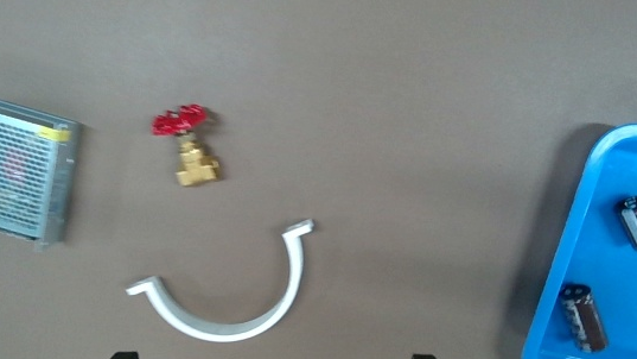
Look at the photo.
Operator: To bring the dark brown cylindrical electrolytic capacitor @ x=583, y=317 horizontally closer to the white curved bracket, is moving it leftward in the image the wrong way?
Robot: no
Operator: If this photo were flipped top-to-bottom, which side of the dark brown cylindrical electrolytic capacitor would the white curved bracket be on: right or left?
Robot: left
